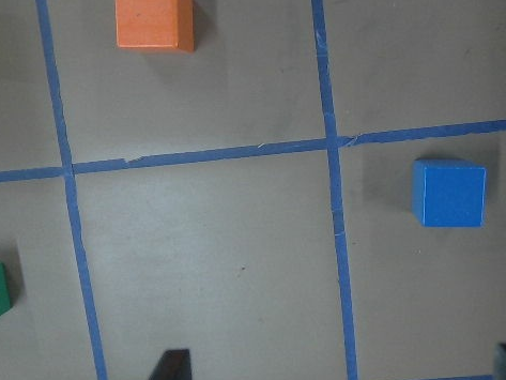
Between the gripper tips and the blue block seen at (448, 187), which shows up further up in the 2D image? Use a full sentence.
In the 2D image, the blue block seen at (448, 187) appears further up.
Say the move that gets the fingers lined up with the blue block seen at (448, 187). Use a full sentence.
The gripper is lined up with the blue block seen at (448, 187) once it moves 10.3 centimetres right and 2.3 centimetres up.
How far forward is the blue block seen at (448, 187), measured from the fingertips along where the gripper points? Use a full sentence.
Measured along the approach axis, the fingertips are short of the blue block seen at (448, 187) by 24.0 centimetres.
